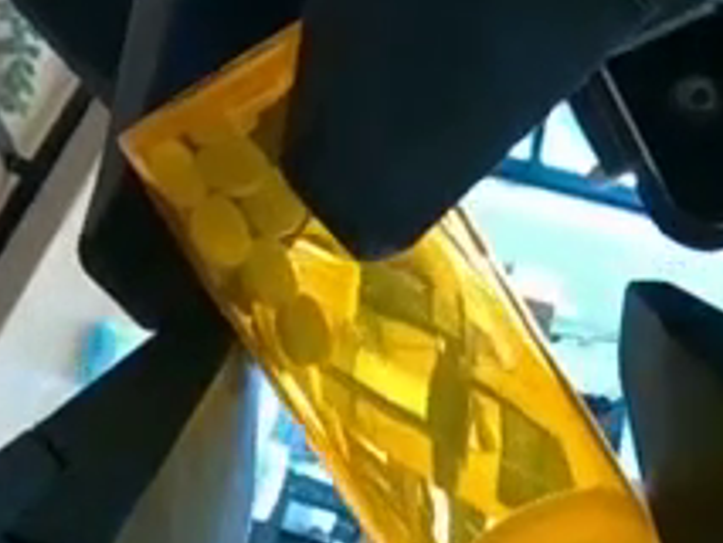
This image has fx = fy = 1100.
In this picture, how far from the camera is pixel (x=66, y=500) in cm? Round it. 7 cm.
Tell me how far it is between pixel (x=66, y=500) and pixel (x=225, y=283). Answer in cm. Round it. 3 cm.
Which is the far one, pixel (x=225, y=283) or pixel (x=45, y=123)? Pixel (x=45, y=123).
